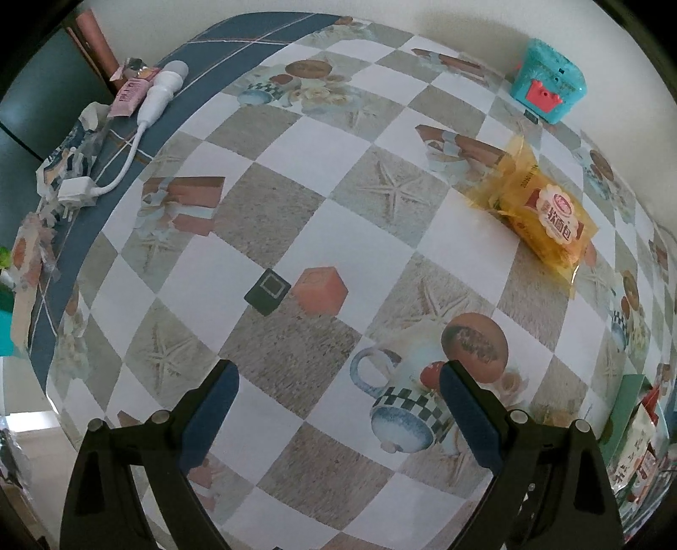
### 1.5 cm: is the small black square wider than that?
yes

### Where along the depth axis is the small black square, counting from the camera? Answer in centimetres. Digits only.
15.5

